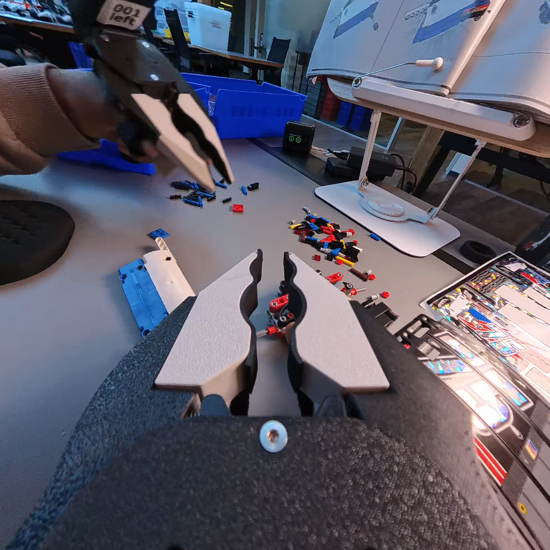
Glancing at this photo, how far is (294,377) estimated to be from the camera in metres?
0.08

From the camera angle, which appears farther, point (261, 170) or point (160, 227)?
point (261, 170)

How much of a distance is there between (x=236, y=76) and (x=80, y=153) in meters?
3.88

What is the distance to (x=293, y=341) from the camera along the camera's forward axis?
0.08 meters

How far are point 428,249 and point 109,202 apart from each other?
0.46 metres

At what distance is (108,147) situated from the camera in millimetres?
352

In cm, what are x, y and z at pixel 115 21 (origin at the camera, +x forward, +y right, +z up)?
(20.6, -14.2, 22.6)

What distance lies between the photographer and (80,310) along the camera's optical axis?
19.5 cm

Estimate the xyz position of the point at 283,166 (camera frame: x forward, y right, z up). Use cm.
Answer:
(51.2, 1.9, 24.0)

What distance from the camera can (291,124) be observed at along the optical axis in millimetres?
566

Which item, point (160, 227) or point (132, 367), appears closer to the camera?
point (132, 367)

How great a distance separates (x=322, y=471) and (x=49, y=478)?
0.17 meters

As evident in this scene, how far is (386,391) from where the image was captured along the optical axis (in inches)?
2.46

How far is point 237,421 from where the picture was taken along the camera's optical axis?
0.05 meters

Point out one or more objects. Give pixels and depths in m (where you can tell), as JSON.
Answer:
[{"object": "small blue square plate", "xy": [159, 233]}, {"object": "book stand", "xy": [387, 220], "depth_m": 0.387}, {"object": "lego model", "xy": [280, 312], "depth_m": 0.191}, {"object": "red plate", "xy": [238, 207], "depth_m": 0.345}, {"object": "sticker sheet", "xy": [491, 312], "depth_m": 0.249}]

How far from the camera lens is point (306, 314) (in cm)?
8.7

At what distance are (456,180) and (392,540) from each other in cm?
40.6

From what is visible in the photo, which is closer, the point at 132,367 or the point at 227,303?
the point at 132,367
